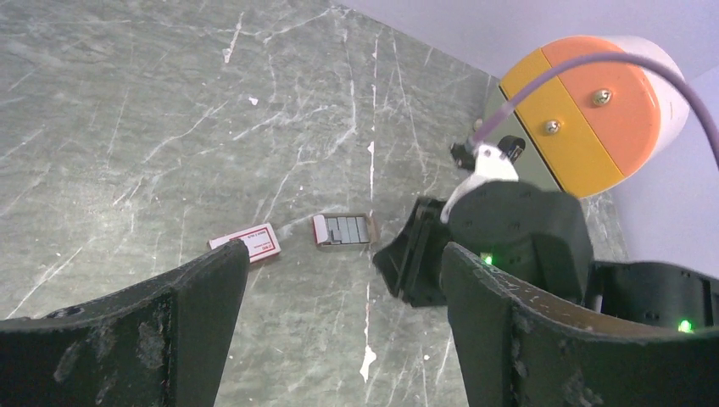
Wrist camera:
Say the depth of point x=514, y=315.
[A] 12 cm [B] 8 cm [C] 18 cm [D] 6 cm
[B]

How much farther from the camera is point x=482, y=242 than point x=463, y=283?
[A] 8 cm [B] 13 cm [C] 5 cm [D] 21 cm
[A]

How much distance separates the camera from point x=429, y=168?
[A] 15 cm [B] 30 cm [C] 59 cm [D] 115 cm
[C]

